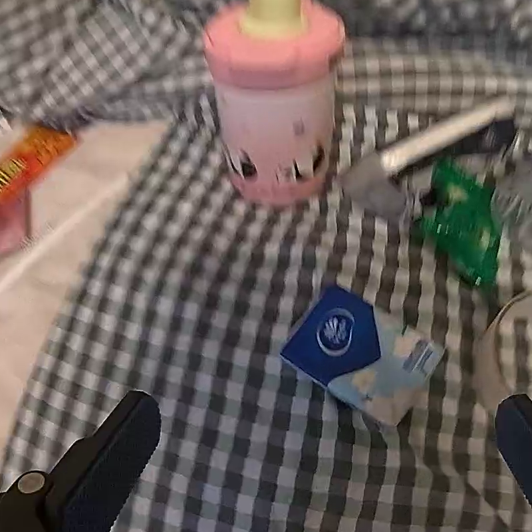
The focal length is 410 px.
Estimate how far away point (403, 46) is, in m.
0.298
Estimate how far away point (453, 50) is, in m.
0.297
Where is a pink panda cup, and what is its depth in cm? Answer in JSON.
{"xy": [274, 48], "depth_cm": 19.3}
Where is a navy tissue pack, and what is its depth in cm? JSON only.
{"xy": [351, 348], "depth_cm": 20.9}
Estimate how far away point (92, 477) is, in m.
0.069
